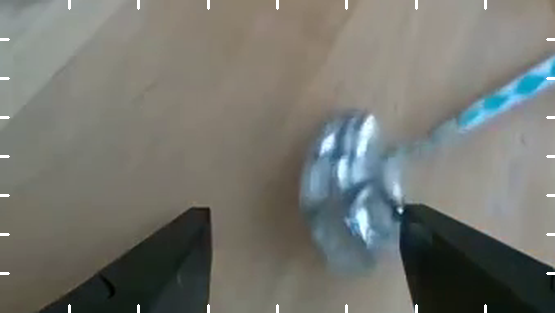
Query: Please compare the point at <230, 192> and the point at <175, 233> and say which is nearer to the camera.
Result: The point at <175, 233>.
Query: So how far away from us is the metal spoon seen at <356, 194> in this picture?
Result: 12.4 cm.
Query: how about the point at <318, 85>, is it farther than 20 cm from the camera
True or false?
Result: False.
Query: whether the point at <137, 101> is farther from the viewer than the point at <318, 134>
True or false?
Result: False.
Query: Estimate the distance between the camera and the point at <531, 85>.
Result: 19.0 cm.
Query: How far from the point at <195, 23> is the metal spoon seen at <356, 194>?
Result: 5.4 cm.
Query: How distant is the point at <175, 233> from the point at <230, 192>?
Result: 2.7 cm.
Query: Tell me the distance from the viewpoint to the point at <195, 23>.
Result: 11.9 cm.
